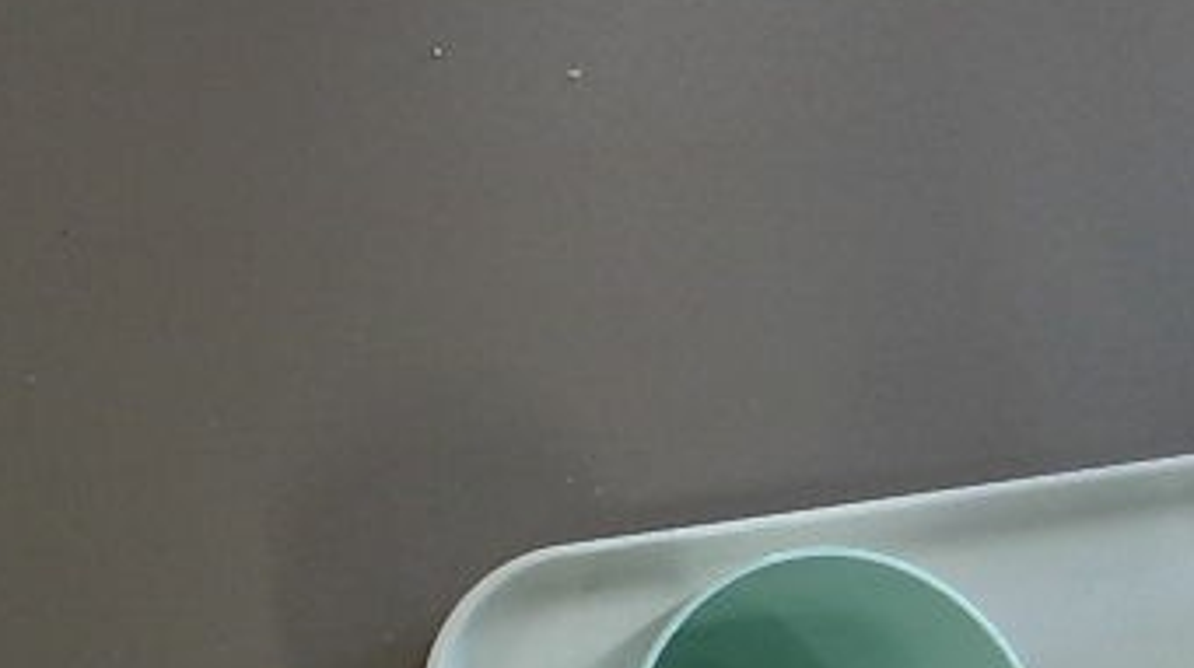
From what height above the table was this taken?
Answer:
344 mm.
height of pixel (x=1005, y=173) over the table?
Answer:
0 mm.
